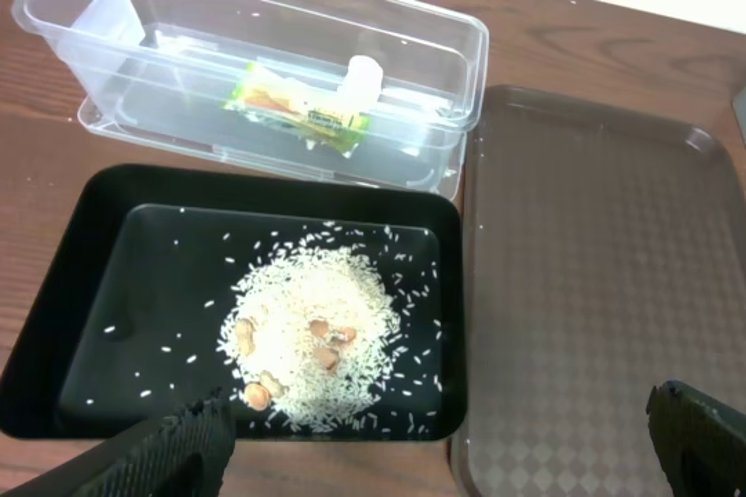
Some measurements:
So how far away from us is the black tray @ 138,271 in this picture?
329 millimeters
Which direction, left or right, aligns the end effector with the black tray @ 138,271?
Left
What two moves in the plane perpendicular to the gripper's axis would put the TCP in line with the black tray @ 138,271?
221 millimeters to the left, 87 millimeters down
